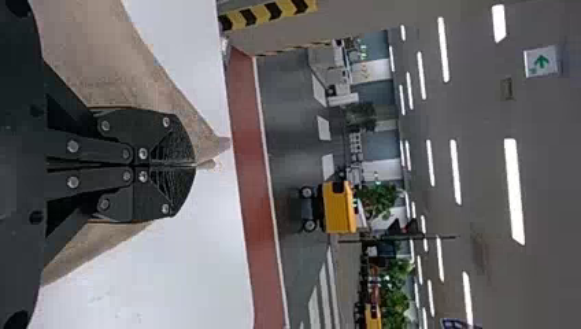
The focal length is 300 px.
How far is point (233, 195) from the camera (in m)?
0.516
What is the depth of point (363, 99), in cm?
1361.6
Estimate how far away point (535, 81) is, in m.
2.909
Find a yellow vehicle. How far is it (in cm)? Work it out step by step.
Position in the image: (328, 204)
Opposite edges: (326, 182), (330, 232)
Size in the image = sqrt((330 - 326)^2 + (232 - 182)^2) = 50 px
Real size: about 69.4 cm
Distance from the camera = focal length * real size / size in the image = 300 * 69.4 / 50 = 416.4 cm
